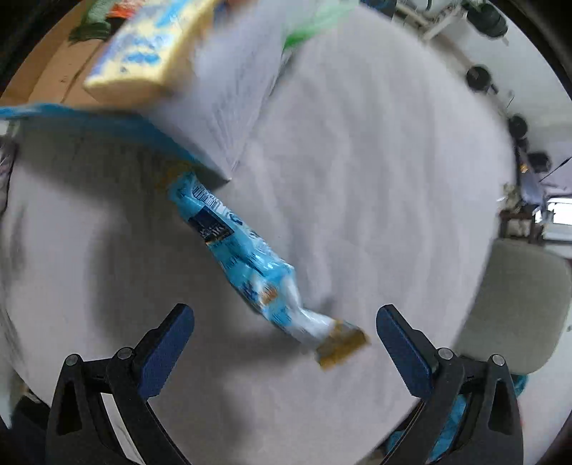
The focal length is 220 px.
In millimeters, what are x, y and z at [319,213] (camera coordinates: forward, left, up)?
(167, -27, 23)

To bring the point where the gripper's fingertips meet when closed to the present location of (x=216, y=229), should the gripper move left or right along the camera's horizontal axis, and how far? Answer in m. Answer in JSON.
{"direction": "left", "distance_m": 0.044}

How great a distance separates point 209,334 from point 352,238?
0.455 ft

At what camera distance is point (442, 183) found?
0.578ft

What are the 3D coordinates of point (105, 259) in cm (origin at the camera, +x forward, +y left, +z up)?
(14.0, 15.0, -1.4)

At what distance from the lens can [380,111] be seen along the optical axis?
16.3 cm

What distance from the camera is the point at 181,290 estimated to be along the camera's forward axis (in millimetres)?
155

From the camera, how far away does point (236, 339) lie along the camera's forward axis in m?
0.164

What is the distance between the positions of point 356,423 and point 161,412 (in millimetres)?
234

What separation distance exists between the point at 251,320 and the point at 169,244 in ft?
0.283

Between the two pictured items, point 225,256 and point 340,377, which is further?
point 340,377

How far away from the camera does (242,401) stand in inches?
6.72

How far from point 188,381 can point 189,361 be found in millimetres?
25

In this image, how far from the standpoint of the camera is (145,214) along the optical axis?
0.146 meters

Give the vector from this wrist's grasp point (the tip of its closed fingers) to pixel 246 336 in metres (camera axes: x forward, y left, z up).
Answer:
(0.036, 0.031, -0.038)

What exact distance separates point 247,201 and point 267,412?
0.671 ft

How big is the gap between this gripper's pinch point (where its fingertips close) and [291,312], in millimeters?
19

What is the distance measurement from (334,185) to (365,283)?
84 mm

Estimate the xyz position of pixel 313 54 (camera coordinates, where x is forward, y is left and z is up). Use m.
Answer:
(0.149, -0.028, 0.176)

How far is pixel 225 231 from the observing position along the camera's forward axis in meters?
0.135

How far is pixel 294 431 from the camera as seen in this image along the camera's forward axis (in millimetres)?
187

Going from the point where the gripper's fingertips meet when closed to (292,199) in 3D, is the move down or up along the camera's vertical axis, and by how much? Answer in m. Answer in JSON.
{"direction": "up", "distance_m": 0.070}

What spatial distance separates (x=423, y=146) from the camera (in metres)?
0.171
